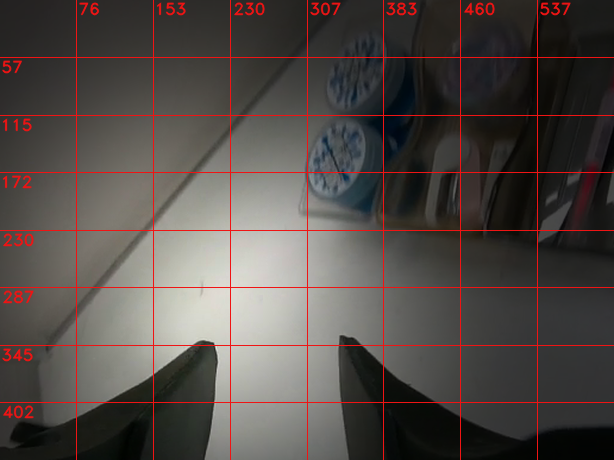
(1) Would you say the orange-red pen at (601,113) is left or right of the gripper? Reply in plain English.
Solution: Going by the photo, right.
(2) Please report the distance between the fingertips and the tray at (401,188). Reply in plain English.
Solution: approx 8.8 inches
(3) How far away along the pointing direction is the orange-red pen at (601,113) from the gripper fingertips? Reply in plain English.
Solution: That'd be 7.8 inches.
